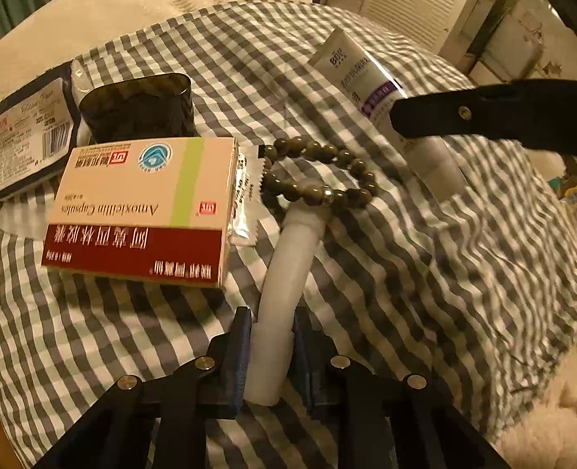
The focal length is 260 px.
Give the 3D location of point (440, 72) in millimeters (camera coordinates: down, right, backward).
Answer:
(-170, 162, -193)

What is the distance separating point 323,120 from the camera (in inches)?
6.15

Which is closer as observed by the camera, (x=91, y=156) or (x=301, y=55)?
(x=91, y=156)

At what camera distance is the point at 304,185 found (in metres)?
0.132

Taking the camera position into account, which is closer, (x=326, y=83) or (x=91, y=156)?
(x=91, y=156)

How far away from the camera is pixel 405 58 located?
193mm

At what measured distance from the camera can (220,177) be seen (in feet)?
0.361

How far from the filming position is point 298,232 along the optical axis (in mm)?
125

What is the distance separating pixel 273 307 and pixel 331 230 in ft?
0.169

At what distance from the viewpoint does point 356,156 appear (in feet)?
0.494

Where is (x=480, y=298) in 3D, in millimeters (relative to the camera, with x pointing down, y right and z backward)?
(39, 126, -128)

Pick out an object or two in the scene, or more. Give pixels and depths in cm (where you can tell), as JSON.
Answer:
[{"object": "small white sachet", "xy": [244, 198], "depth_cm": 13.3}, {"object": "plain white tube", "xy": [288, 273], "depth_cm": 11.5}, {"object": "dark glossy case", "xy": [139, 107], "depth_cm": 11.0}, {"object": "brown bead bracelet", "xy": [321, 171]}, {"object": "checked cloth", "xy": [425, 277], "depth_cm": 13.1}, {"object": "dark-edged packet", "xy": [29, 132]}]

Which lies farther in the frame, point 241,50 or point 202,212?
point 241,50

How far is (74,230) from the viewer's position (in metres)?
0.091

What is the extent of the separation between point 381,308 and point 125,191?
136mm

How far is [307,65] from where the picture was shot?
0.163 metres

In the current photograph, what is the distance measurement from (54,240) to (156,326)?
0.231ft

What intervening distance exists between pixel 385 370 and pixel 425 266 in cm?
6.4
